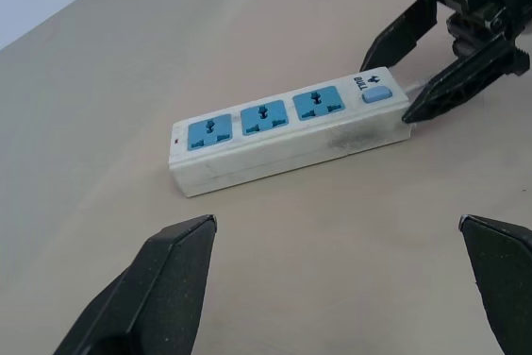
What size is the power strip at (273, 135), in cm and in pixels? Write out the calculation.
Actual size ≈ 17.0 cm
Opposite edges: (169, 163), (408, 99)
Apparent size = √((408 − 169)² + (163 − 99)²) = 247 px
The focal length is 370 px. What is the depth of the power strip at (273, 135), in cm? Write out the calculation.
Depth = focal length × actual size ÷ apparent size = 370 × 17.0 ÷ 247 = 25.5 cm
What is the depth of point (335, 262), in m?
0.220
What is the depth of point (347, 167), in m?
0.273
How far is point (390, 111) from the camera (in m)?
0.254
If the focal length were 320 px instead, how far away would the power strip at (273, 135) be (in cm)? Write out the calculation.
Depth = focal length × actual size ÷ apparent size = 320 × 17.0 ÷ 247 = 22.0 cm
